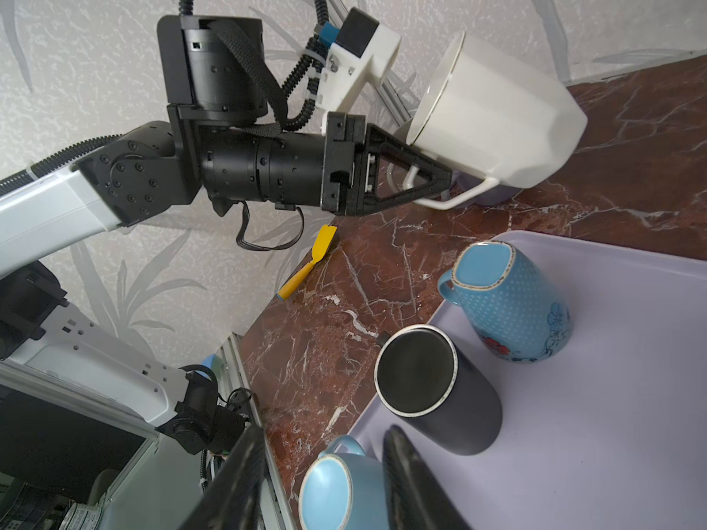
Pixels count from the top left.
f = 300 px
From the viewpoint, the red flower decal located at (496, 346) is farther than the point at (240, 78) by approximately 10.2cm.
Measured from the camera, the closer of the point at (376, 333) and the black mug located at (433, 389) is the black mug located at (433, 389).
Checking the point at (666, 55) against the point at (23, 292), the farther from the camera turns out to be the point at (666, 55).
The point at (377, 329) sits 46.0cm from the camera.
The 3D distance between the point at (240, 78) and the black mug located at (433, 389) comes to 26.5cm.
